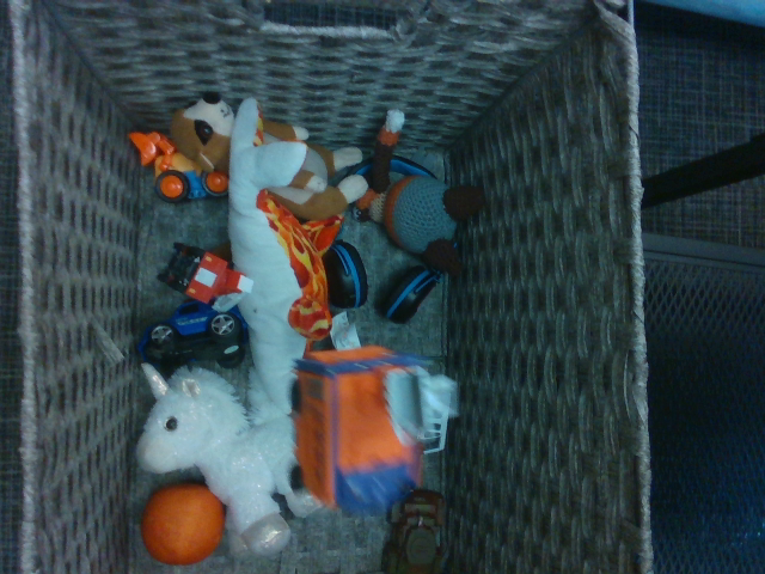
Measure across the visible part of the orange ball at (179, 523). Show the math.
Physical span ~ 7.6 cm
Opposite edges: (141, 523), (224, 523)
Span in pixels = 224 - 141 = 83 px
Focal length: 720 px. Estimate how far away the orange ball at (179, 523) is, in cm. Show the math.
Distance from the camera = focal length * physical span / span in pixels = 720 * 7.6 / 83 = 65.9 cm
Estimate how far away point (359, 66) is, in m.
0.561
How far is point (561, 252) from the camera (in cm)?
55.7
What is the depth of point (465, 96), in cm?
63.7
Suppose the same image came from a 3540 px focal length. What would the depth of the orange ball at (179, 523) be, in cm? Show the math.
Distance from the camera = focal length * physical span / span in pixels = 3540 * 7.6 / 83 = 324.1 cm
